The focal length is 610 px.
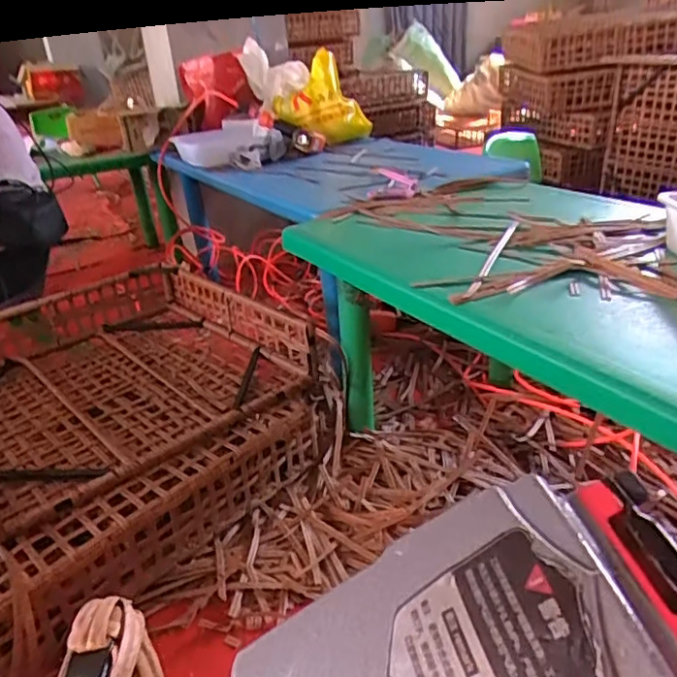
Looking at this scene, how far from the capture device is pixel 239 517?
1.13 meters

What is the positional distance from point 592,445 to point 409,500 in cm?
38.6

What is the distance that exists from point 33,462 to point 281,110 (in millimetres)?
1214

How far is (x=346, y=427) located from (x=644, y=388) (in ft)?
2.51

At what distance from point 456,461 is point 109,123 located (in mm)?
1868

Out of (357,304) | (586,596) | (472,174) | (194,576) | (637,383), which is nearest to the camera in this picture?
(586,596)

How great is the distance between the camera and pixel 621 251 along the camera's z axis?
34.60 inches

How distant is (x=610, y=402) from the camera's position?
0.60 meters

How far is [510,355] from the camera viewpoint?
0.70m

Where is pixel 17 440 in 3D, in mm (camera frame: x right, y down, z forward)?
(-608, 194, 1157)

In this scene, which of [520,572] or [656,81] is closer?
[520,572]

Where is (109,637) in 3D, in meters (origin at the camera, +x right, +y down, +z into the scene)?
(-0.079, 0.103, 0.210)

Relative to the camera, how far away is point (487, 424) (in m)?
1.35

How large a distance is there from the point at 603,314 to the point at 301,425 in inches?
25.11

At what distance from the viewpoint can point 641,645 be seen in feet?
0.36

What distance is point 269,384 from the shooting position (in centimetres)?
126.8

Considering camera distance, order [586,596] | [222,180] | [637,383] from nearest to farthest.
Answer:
[586,596] < [637,383] < [222,180]

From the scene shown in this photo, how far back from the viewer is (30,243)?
4.959ft

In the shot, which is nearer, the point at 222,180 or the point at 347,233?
the point at 347,233

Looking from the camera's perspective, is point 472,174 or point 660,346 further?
point 472,174

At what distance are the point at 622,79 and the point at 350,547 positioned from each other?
1716 mm

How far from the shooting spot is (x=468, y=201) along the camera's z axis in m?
1.18

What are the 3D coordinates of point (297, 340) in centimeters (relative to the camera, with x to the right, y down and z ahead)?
(-8.7, 0.5, 129.5)
